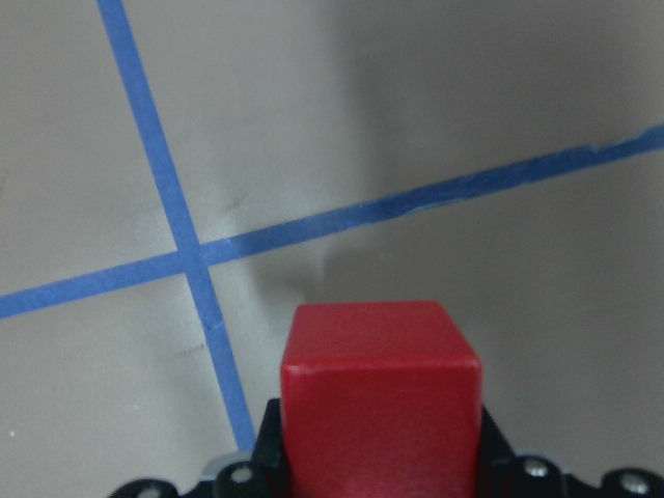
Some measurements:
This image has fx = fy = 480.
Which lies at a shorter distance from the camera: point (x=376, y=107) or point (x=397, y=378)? Point (x=397, y=378)
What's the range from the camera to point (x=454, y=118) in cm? 20.4 centimetres
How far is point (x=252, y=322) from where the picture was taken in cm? 21.7 centimetres
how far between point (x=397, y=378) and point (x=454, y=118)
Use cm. 12.9 centimetres
